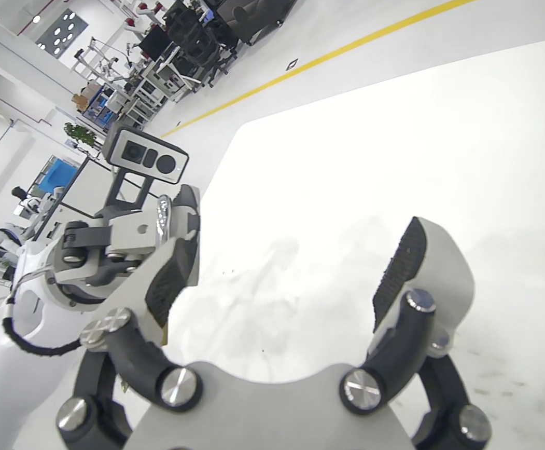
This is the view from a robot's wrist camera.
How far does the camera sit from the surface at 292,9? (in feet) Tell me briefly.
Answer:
The distance from the camera to the surface at 292,9 is 10ft.
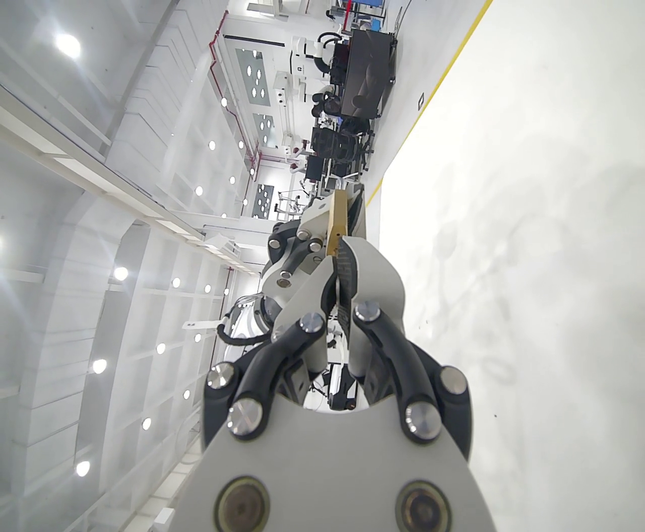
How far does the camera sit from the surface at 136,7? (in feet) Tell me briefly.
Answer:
The distance from the camera to the surface at 136,7 is 10ft.
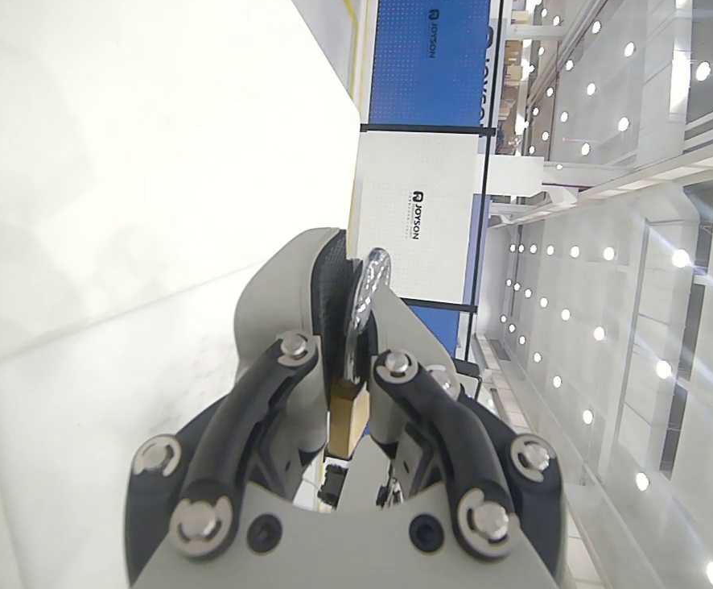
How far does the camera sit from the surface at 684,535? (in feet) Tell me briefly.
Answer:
The distance from the camera to the surface at 684,535 is 14ft.
